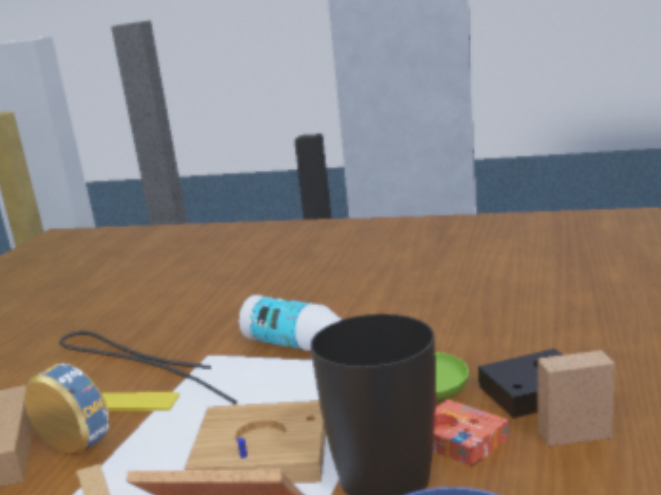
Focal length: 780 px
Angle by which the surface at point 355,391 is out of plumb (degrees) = 1
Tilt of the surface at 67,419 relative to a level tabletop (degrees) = 89
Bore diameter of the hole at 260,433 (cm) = 5
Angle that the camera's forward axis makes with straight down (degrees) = 72
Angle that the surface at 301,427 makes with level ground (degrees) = 2
